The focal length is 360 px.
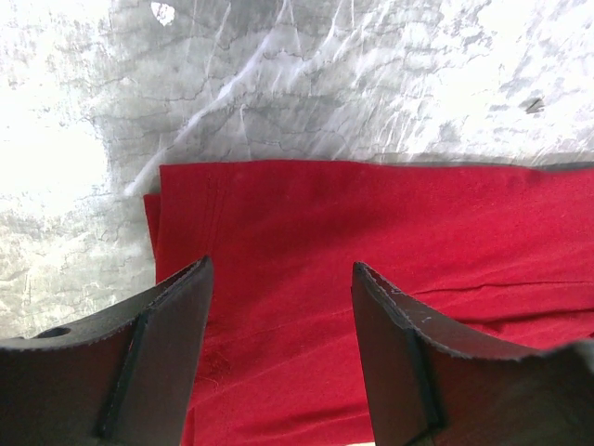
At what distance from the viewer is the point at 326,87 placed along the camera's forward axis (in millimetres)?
145

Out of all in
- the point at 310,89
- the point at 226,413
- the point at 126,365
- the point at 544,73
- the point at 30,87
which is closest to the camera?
the point at 126,365

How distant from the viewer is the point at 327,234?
0.174 m

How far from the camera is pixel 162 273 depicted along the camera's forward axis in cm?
15.8

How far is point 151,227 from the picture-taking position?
14.8cm

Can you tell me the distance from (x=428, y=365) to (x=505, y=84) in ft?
0.526

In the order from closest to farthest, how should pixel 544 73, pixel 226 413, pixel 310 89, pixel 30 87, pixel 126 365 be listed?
pixel 126 365 → pixel 30 87 → pixel 310 89 → pixel 544 73 → pixel 226 413

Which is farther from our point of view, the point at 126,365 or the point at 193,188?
the point at 193,188

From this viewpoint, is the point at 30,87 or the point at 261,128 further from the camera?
the point at 261,128

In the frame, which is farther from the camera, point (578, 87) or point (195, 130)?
point (578, 87)

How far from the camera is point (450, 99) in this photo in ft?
0.545

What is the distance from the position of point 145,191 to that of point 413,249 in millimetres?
139

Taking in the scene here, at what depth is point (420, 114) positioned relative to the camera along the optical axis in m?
0.165

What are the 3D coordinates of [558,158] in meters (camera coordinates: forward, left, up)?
(0.209, -0.153, 0.039)

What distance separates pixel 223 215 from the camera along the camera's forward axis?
0.151 metres

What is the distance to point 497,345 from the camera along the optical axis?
0.068m

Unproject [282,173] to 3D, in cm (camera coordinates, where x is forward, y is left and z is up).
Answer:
(15.4, 0.6, 2.2)

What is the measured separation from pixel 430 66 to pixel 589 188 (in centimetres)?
14.6

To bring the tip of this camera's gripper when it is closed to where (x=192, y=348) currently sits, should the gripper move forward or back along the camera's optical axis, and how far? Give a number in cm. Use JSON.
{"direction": "back", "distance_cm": 2.7}

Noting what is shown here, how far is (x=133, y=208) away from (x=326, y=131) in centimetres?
8.6

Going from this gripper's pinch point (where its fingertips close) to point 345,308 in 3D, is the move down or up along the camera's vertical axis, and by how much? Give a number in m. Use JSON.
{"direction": "down", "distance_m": 0.029}

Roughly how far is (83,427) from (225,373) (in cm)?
13.5

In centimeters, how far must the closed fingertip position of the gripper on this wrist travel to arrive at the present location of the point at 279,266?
2.6

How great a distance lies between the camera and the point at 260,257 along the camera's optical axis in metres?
0.170

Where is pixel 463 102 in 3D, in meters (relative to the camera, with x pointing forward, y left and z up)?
(0.169, -0.079, 0.058)

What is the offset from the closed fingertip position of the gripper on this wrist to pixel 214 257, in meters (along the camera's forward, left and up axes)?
(0.013, 0.030, 0.003)

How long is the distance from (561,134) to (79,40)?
9.18 inches
